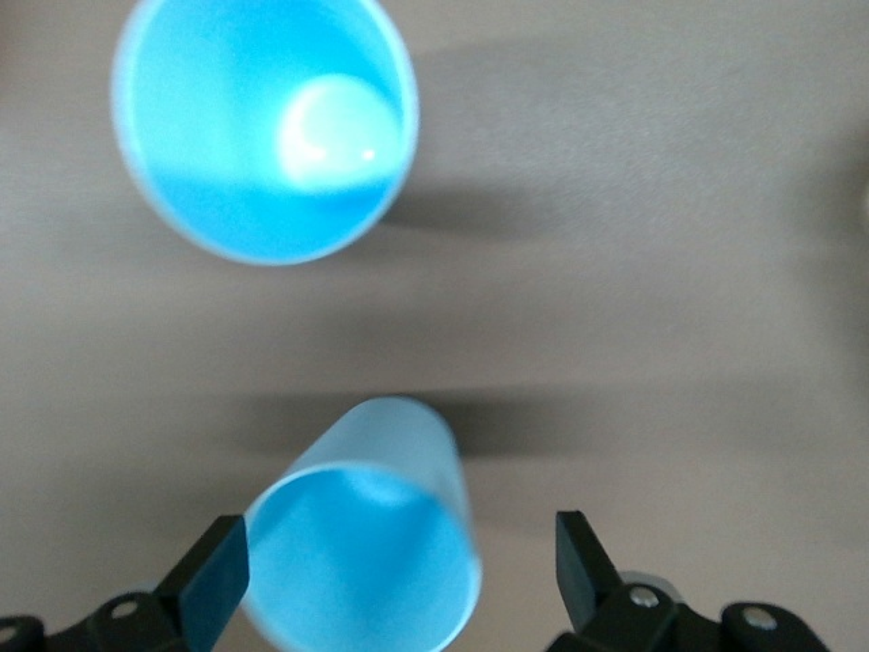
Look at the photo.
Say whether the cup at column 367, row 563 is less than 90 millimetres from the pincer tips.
yep

